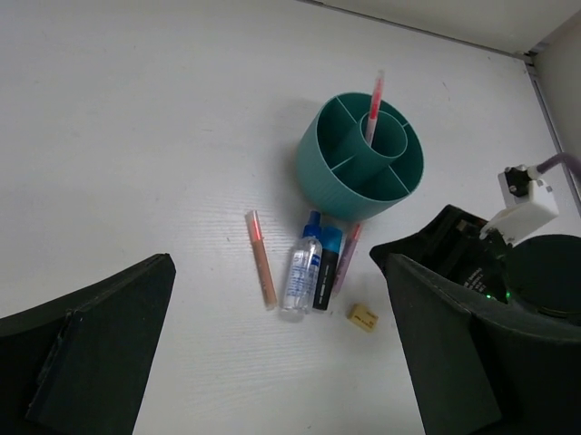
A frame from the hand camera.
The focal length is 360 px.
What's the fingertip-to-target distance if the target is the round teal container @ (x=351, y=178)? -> 12.0 inches
